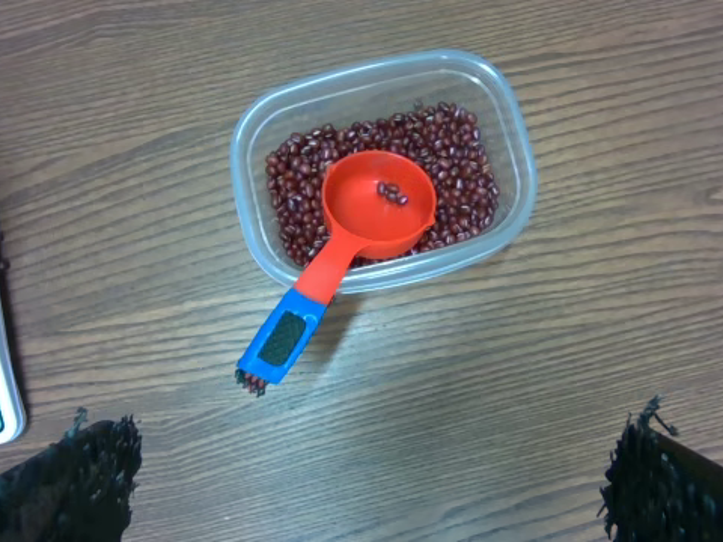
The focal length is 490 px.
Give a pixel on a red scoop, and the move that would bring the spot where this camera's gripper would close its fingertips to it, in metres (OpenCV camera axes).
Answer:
(372, 205), offset (0.003, -0.073, 0.194)

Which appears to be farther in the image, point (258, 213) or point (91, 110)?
point (91, 110)

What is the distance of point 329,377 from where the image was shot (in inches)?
12.63

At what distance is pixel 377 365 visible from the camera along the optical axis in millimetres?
320

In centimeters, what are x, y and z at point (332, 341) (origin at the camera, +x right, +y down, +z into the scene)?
(-1.9, 4.6, 32.3)

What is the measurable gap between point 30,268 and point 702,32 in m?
0.495

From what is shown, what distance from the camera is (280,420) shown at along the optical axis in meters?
0.319

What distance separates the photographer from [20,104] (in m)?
0.351

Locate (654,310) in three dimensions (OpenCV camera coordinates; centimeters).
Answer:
(19.4, 2.7, 31.5)

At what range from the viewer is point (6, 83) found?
1.158 ft

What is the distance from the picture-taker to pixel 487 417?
1.028 ft

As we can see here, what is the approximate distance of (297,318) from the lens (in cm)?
23.7

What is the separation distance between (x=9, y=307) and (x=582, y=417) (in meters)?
0.387

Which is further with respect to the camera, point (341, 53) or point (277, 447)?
point (341, 53)

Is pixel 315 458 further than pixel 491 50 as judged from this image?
No

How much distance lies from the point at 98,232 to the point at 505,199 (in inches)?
10.58

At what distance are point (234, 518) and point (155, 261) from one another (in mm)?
176

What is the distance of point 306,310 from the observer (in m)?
0.239
